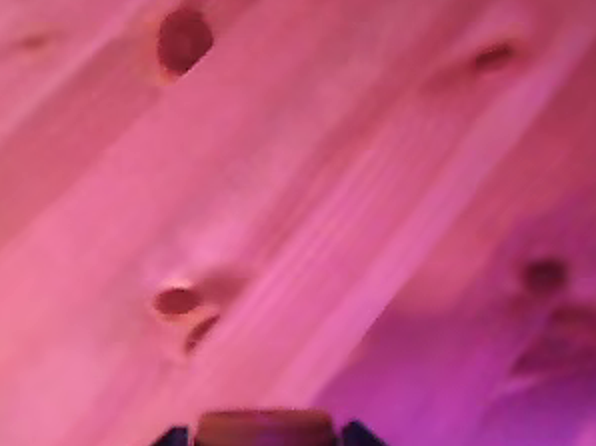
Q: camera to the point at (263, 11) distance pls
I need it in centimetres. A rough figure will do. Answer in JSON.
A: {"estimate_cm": 42}
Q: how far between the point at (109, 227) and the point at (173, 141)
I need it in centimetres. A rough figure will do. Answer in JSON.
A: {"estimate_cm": 5}
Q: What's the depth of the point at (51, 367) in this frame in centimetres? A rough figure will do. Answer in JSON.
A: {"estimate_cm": 32}
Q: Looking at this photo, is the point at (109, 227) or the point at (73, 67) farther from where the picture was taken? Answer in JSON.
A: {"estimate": "point at (73, 67)"}
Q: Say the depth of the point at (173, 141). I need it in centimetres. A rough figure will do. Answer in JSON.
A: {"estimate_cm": 38}
